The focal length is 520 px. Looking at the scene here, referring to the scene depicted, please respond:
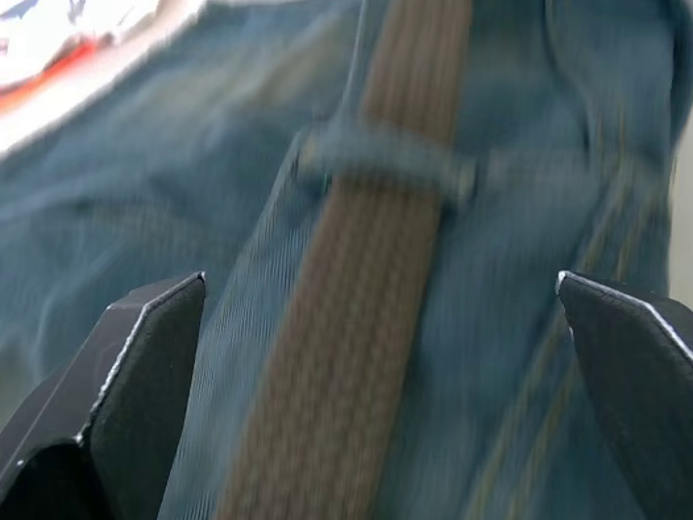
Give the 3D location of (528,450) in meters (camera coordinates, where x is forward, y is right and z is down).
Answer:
(0.102, 0.036, 0.038)

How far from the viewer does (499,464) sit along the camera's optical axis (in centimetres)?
10.2

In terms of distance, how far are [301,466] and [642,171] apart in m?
0.11

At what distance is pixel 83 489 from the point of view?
5.9cm

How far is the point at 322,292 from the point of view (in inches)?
4.78

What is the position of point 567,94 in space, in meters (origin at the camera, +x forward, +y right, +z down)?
(0.168, 0.072, -0.054)

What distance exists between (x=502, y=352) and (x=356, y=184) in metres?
0.06

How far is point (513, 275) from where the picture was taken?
0.12 m

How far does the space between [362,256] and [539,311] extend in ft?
0.14

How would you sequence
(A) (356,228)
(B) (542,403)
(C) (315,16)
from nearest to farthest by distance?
(B) (542,403)
(A) (356,228)
(C) (315,16)

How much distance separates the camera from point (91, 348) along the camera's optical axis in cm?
6.9

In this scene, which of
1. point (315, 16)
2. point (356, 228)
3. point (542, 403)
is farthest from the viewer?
point (315, 16)

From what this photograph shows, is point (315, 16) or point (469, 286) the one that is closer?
point (469, 286)

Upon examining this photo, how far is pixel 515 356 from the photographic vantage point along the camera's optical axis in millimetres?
110

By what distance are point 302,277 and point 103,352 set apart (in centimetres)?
6.3

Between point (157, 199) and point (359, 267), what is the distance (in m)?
0.12

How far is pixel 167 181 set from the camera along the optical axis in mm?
219

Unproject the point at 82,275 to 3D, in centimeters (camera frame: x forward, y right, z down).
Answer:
(19.9, -10.2, 0.6)

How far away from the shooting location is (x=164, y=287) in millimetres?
87

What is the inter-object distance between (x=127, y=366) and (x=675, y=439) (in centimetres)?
7.2

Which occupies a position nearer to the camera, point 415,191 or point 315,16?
point 415,191

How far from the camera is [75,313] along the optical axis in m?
0.19
